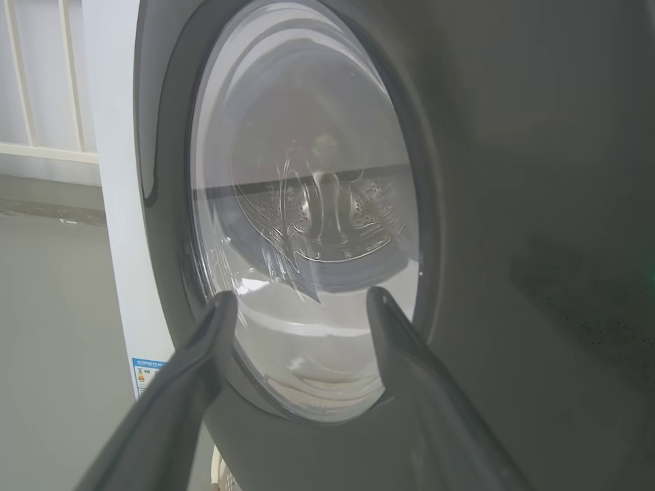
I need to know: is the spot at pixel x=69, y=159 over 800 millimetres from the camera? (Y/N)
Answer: Y
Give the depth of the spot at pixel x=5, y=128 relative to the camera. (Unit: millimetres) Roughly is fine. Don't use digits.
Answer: one thousand one hundred forty-four millimetres
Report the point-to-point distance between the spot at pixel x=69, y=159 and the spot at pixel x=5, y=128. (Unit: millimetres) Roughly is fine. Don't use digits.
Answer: two hundred thirty millimetres
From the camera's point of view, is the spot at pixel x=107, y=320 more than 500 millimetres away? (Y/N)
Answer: Y
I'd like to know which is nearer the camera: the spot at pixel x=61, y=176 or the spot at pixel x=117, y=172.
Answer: the spot at pixel x=117, y=172
